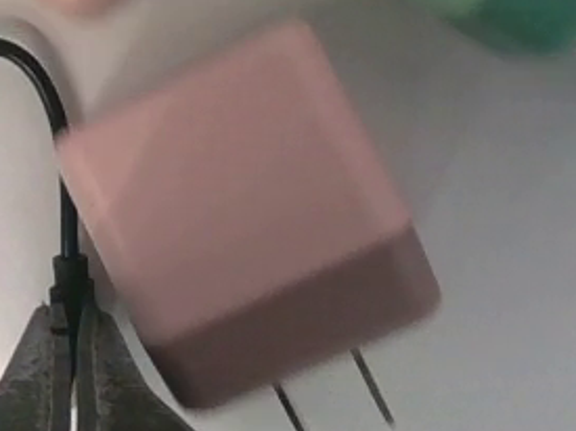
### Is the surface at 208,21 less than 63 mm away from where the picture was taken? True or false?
False

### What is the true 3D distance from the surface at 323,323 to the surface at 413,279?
Roughly 14 mm

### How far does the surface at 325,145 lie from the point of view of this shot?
Roughly 127 mm

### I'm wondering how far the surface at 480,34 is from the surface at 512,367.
Roughly 59 mm

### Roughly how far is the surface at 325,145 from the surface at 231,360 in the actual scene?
Roughly 33 mm

